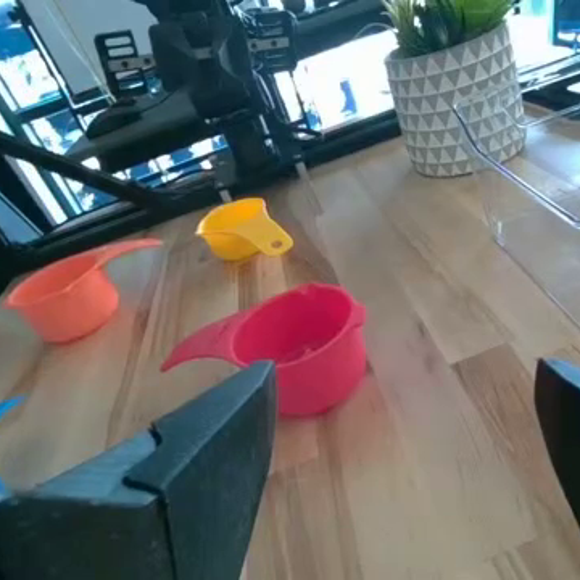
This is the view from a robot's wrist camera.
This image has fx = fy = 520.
Suppose the yellow measuring cup at <240, 232> got nudged directly toward the orange cup at <65, 298>. Would it move to the left or right in the image?
Answer: Left.
Would the orange cup at <65, 298> survive a crop that discards the left half of the image?
Answer: No.
Of the two upright gridlines in a rule-of-thirds overlay, which one, left or right, is more distant from the plant pot at <434, 79>?
Answer: Left.
